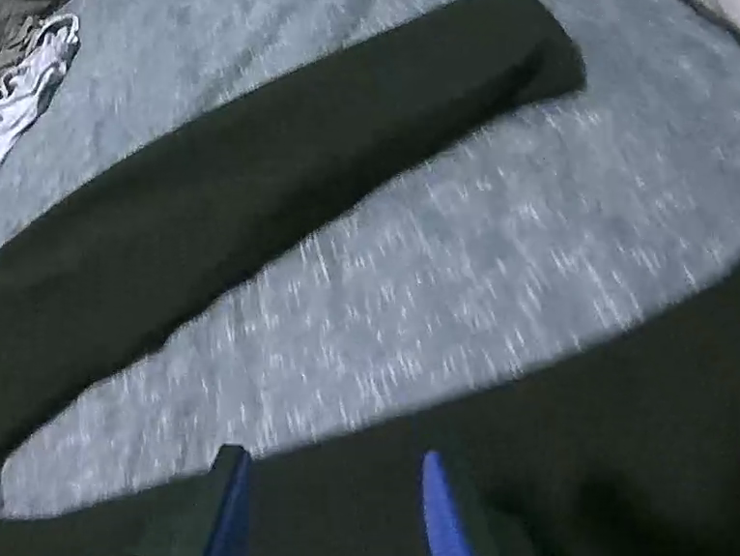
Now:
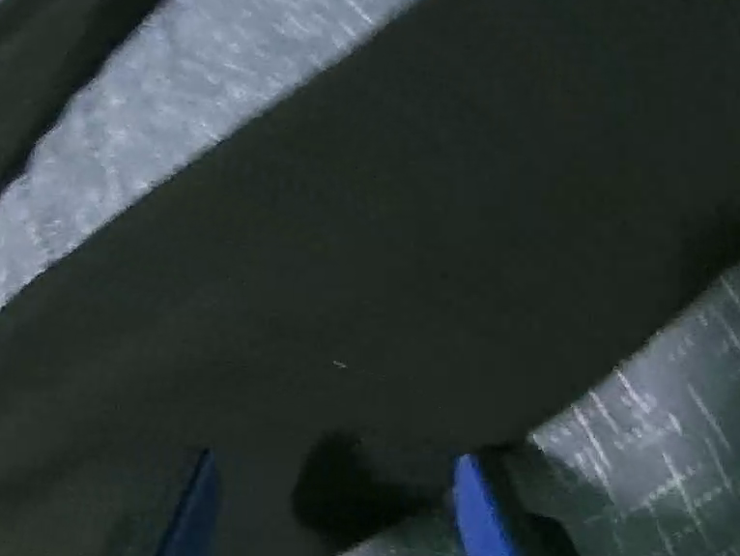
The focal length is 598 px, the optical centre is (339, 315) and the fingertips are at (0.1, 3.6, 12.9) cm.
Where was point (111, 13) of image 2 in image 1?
[272, 225]
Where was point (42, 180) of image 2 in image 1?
[180, 370]
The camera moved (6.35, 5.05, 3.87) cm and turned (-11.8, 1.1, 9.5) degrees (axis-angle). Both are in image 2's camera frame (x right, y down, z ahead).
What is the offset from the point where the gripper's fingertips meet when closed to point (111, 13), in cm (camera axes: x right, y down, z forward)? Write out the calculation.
In image 1: (272, 225)
Lens distortion: too large to triangulate
Depth by eye ≈ 26.5 cm
Right of the camera ≈ -11.8 cm
Down from the camera ≈ -15.7 cm
Offset = (right, down, depth) - fingertips = (-11.8, -15.7, 26.5) - (0.1, 3.6, 12.9) = (-11.9, -19.3, 13.6) cm
Between the fingers? no
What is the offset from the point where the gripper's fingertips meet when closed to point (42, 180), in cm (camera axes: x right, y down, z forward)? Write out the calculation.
In image 1: (180, 370)
Lens distortion: too large to triangulate
Depth by eye ≈ 28.2 cm
Right of the camera ≈ -15.7 cm
Down from the camera ≈ -7.1 cm
Offset = (right, down, depth) - fingertips = (-15.7, -7.1, 28.2) - (0.1, 3.6, 12.9) = (-15.8, -10.7, 15.3) cm
Between the fingers? no
